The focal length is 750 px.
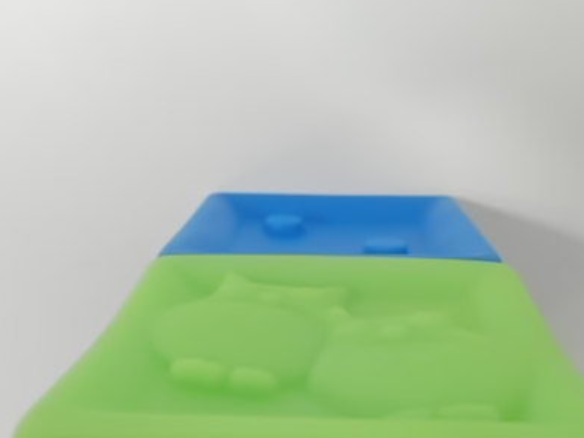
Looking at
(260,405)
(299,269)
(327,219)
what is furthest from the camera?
(327,219)

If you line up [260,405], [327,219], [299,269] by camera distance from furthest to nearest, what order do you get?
[327,219] → [299,269] → [260,405]

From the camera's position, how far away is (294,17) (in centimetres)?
15.7

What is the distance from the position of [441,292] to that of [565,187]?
73 mm

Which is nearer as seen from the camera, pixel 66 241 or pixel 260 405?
pixel 260 405

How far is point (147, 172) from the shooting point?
0.544 ft

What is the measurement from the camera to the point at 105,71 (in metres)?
0.16

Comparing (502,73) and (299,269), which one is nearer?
(299,269)

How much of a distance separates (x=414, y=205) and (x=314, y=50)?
3.8 centimetres

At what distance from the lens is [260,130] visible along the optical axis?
0.16 meters

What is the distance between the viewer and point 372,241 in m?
0.13

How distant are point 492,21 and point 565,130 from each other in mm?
27

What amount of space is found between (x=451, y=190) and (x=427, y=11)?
1.46 inches

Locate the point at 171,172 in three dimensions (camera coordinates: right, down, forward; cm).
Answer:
(-2.6, -1.0, 16.5)

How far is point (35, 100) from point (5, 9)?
0.060 feet

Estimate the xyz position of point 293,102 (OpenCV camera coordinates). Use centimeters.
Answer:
(0.0, -2.4, 16.1)

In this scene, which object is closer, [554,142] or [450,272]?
[450,272]

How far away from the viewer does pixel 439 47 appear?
0.16 metres

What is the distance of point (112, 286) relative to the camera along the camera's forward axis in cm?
17.2

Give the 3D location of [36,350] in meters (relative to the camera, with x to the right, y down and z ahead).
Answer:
(-0.058, 0.030, 0.176)

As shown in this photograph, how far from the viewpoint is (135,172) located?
166 millimetres

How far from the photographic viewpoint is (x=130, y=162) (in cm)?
16.6
